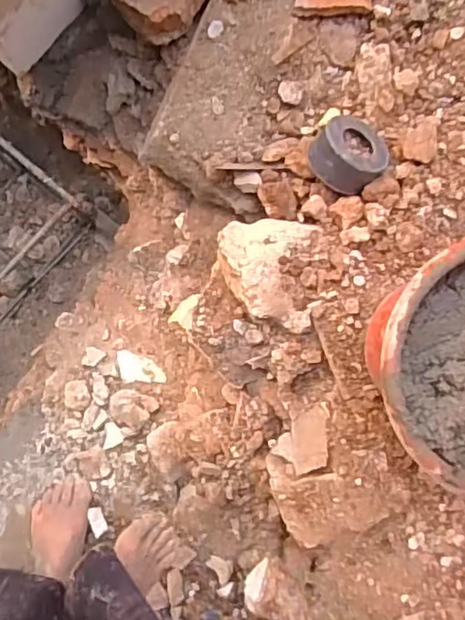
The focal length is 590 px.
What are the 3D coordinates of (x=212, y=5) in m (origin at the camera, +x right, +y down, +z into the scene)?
(-0.025, -0.382, 0.720)

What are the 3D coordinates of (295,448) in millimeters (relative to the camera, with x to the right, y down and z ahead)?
(76, 170, 757)

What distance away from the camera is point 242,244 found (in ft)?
2.236

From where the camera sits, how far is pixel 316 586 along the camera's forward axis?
79.7 cm

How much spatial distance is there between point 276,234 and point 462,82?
0.282 metres

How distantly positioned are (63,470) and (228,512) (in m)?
0.265

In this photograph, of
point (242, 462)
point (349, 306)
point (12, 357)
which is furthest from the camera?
point (12, 357)

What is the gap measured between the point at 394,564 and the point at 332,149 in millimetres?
510

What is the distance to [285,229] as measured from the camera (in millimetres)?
696

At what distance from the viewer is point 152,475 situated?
925mm

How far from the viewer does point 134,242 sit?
3.245 feet

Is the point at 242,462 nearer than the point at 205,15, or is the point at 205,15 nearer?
the point at 205,15

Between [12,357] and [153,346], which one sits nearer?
[153,346]

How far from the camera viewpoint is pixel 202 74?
714 millimetres

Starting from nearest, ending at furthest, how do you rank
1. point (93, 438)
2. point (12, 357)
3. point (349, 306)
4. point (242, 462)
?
1. point (349, 306)
2. point (242, 462)
3. point (93, 438)
4. point (12, 357)

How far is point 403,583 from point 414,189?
47.8cm

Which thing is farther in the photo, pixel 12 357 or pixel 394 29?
pixel 12 357

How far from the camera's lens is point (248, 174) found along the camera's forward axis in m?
0.728

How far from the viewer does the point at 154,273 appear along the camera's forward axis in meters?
0.966

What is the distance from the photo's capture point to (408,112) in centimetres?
69.7

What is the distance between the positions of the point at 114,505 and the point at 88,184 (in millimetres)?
788

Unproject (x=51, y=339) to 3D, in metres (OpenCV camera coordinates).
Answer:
(-0.314, 0.051, 1.011)

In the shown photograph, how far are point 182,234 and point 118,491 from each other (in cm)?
41.0
